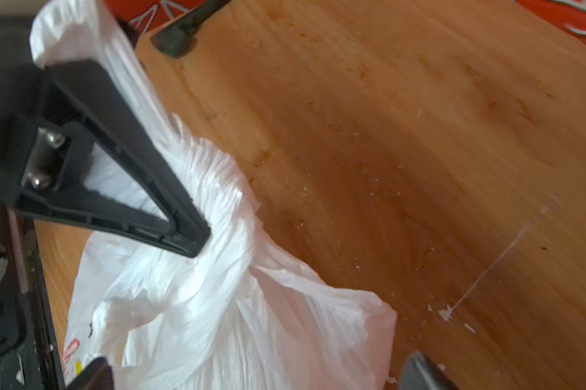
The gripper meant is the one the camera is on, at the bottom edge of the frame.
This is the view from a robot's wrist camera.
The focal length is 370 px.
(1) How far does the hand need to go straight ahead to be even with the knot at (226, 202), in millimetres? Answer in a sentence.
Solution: The axial distance from the jaws to the knot at (226, 202) is 57 mm.
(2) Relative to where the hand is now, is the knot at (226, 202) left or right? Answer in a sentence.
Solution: With respect to the fingers, the knot at (226, 202) is located on the left.
